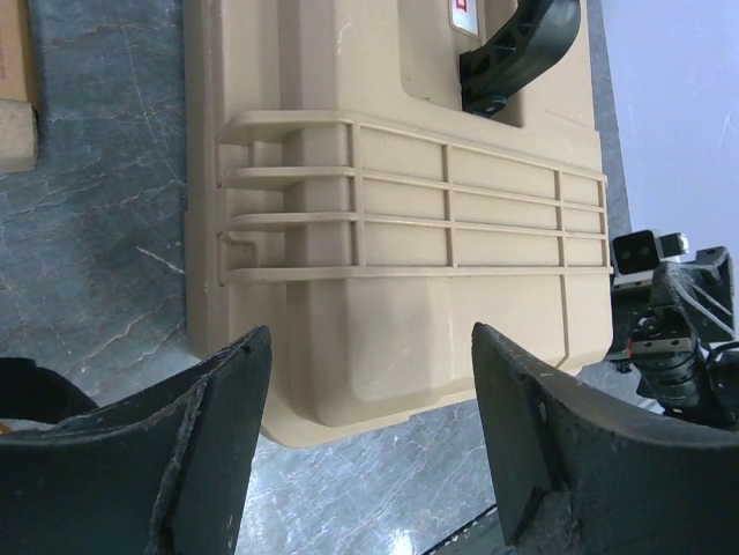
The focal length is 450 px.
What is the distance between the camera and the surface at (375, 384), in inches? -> It's roughly 6.6 inches from the lens.
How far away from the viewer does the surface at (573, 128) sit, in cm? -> 25.4 centimeters from the camera.
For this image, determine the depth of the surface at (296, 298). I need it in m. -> Maybe 0.165 meters.
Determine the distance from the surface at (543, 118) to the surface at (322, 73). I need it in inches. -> Somewhere around 5.2 inches.
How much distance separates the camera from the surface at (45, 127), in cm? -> Close to 28.8 centimeters.
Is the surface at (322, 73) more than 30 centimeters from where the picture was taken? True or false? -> false
